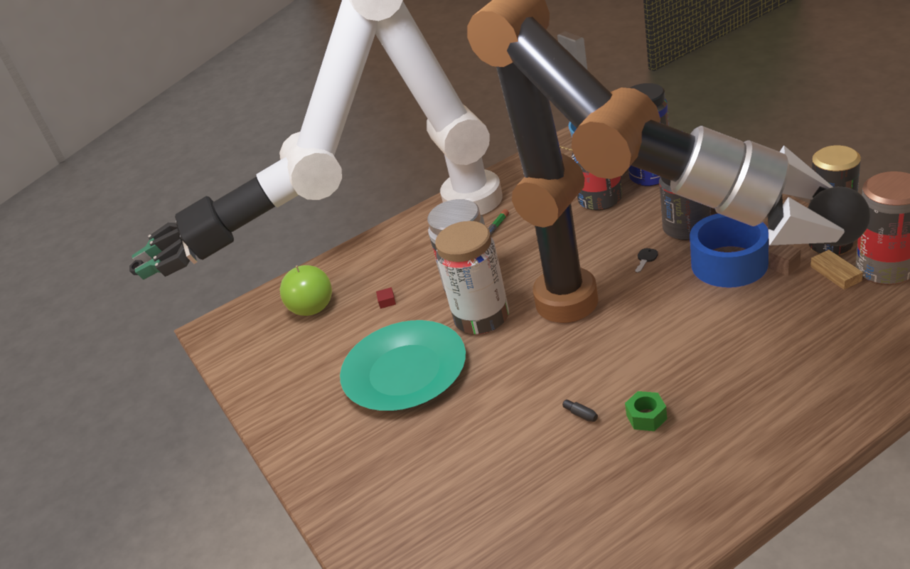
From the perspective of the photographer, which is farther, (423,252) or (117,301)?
(117,301)

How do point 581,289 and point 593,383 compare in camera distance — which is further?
point 581,289

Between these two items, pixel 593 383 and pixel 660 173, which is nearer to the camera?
pixel 660 173

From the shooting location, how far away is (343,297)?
1259 mm

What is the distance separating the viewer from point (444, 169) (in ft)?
10.813

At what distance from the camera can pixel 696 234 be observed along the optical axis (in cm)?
113.1

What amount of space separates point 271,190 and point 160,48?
357.5cm

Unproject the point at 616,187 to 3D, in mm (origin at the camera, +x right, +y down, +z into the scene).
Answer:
(232, -140, 1279)

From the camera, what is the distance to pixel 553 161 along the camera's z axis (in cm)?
100.0

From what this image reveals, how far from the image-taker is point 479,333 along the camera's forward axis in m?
1.130

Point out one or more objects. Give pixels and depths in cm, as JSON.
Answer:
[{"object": "key", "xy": [645, 257], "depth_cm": 118.6}, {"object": "ball", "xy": [843, 212], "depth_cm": 82.6}]

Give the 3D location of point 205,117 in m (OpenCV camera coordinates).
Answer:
(-1.152, -0.771, 4.109)

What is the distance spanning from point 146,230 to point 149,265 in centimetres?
230.4

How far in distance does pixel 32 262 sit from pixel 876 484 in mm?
2951

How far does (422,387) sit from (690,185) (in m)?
0.419

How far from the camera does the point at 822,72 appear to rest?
3.296 m

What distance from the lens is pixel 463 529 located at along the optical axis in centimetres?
90.7

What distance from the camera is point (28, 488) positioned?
94.86 inches
